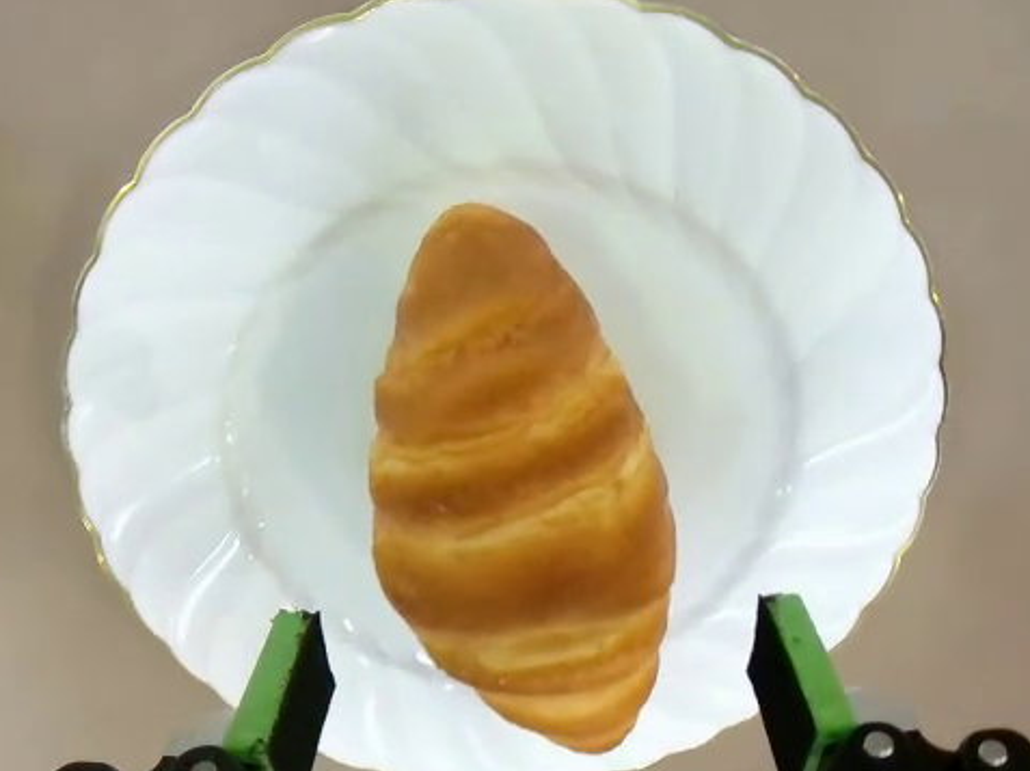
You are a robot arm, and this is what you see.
How much is the distance from the white plate at (823, 264) to the croissant at (523, 476) (m)? Just the number. 0.085
Distance of the croissant at (523, 476) from the lens (m)? Just the number. 0.150
Grasp planning: width of the croissant at (523, 476) (m)? Just the number. 0.063
